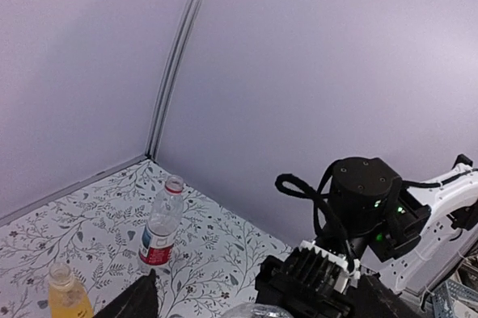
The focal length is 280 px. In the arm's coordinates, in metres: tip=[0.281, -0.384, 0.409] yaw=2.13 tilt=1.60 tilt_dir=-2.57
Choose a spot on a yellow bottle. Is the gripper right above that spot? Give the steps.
Yellow bottle: pixel (69, 302)
Where the gripper would land: below the image
Offset right in the image ≈ -0.135 m
Offset up in the image ≈ 0.074 m
Image right, in the arm's axes = (cos(yaw), sin(yaw)) = (cos(2.13), sin(2.13)) = (-0.531, 0.848)
Image up, in the arm's axes = (-sin(yaw), cos(yaw)) = (-0.848, -0.531)
Move = offset right × image right + offset up × image up = -0.135 × (-0.531, 0.848) + 0.074 × (-0.848, -0.531) = (0.009, -0.154) m
Goal = tip + move = (0.281, -0.384) + (0.009, -0.154) = (0.290, -0.538) m
Distance to move = √(0.009² + (-0.154)²) = 0.154 m
Lined up (within 0.02 m)? 0.154 ≥ 0.02, so no
